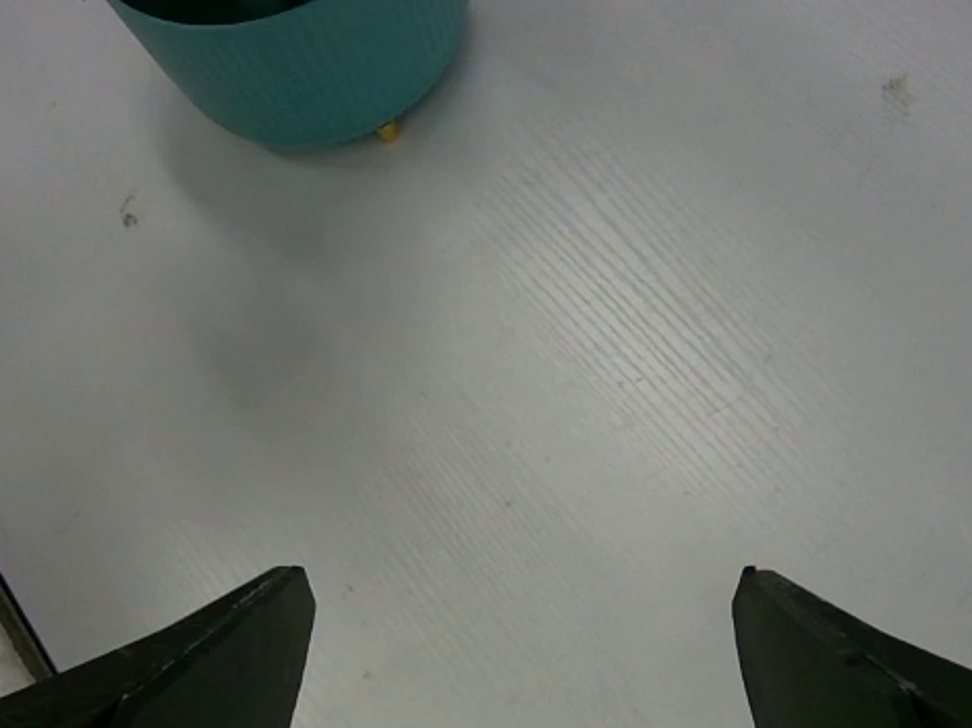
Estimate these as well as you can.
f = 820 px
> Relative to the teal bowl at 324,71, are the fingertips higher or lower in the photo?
Lower
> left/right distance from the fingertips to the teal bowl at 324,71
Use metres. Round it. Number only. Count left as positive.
0.08
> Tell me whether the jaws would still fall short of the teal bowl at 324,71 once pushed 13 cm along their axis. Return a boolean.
True
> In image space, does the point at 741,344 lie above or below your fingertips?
Above
